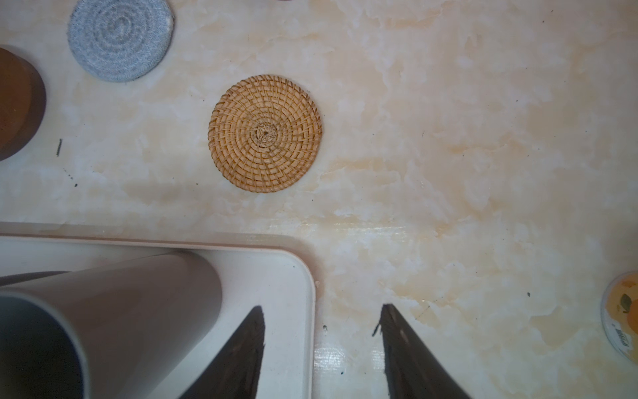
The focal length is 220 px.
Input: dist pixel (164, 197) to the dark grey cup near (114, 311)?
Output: Around 12.6 centimeters, point to point.
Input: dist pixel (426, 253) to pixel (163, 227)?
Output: Around 24.4 centimeters, point to point.
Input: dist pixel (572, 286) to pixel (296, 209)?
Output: Around 25.5 centimeters, point to point.
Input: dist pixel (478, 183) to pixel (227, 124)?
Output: Around 24.4 centimeters, point to point.
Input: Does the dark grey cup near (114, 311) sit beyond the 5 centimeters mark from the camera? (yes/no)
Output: yes
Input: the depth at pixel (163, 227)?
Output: I'd estimate 20.8 centimeters.
